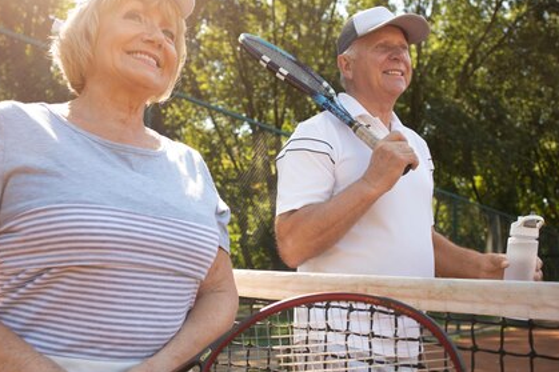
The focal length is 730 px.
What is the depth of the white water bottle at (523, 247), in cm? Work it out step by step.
Edge pixels: (527, 215), (520, 281)
Actual size ≈ 19.7 cm
Size in the image = √((527 − 520)² + (281 − 215)²) = 66 px
Distance = focal length × actual size / size in the image = 730 × 19.7 / 66 = 217.9 cm
